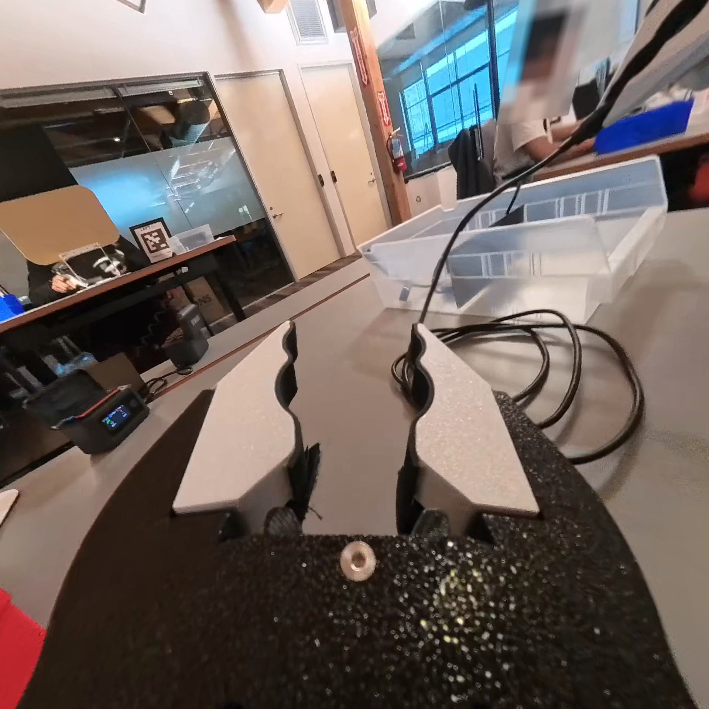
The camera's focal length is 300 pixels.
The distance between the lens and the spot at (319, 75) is 4013 millimeters.
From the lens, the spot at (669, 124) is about 1172 millimeters away.
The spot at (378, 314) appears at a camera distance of 462 millimeters.
